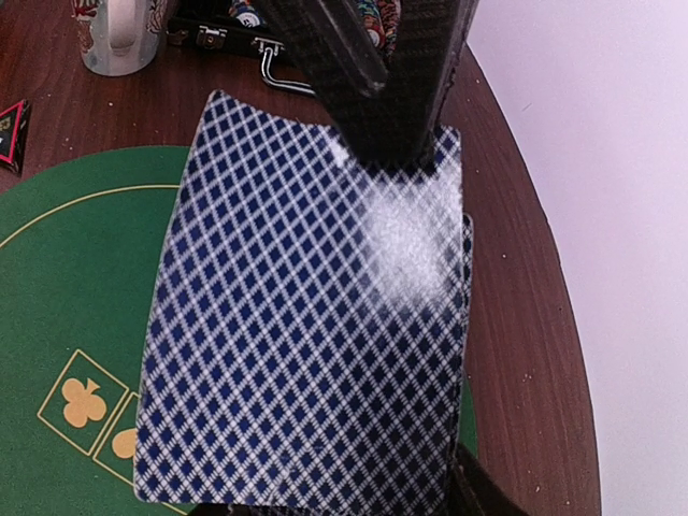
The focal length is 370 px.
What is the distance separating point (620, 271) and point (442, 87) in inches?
18.66

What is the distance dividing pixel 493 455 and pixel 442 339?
31.8cm

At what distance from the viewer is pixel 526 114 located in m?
0.50

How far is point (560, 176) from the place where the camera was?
1.513 feet

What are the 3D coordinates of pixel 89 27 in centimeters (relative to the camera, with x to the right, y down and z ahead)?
(-19.9, -17.4, 19.2)

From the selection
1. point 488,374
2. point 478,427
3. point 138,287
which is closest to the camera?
point 138,287

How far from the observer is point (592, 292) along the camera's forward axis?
425mm

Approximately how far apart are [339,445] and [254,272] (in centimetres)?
3.7

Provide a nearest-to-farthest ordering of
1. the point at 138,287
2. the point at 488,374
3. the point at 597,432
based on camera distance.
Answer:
the point at 138,287, the point at 488,374, the point at 597,432

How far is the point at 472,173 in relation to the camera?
424 millimetres

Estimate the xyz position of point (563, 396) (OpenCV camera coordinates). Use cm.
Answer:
(27.2, 17.9, 38.3)

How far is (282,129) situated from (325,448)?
6.6cm

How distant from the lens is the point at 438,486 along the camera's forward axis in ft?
0.23

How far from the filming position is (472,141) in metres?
0.45

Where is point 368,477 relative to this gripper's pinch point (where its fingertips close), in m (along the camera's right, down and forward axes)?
(0.002, -0.009, -0.027)

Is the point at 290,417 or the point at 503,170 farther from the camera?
the point at 503,170

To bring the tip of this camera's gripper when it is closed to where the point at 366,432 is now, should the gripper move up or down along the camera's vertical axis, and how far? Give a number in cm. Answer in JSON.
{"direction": "up", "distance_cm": 1.9}

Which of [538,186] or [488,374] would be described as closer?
[488,374]

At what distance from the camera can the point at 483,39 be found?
547 millimetres

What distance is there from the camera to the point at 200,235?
6.4 centimetres

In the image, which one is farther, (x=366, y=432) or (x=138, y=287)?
(x=138, y=287)

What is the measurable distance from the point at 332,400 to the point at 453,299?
3.3cm

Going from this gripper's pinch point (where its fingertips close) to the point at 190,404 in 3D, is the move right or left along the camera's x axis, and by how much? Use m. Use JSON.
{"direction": "left", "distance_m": 0.029}

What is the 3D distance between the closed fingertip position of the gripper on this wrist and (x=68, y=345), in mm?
201

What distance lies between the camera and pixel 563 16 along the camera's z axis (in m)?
0.41

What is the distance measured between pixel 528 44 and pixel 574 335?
0.46 metres

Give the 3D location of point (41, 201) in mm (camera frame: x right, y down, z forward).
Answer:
(-219, -38, 194)
